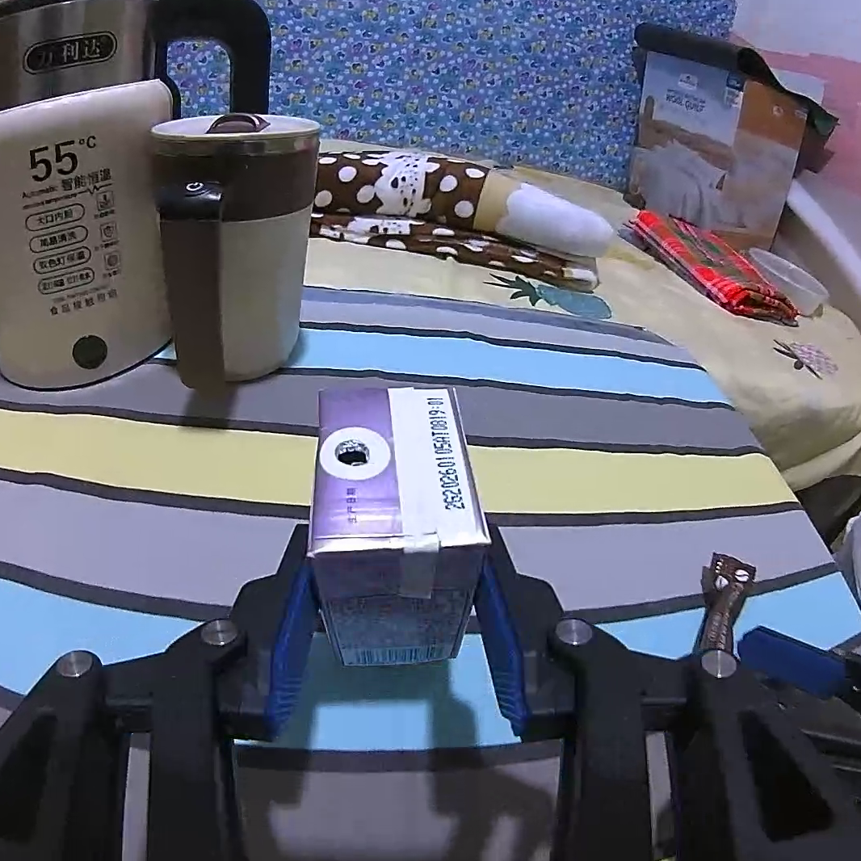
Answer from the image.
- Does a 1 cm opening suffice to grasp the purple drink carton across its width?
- no
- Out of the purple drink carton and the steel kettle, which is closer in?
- the purple drink carton
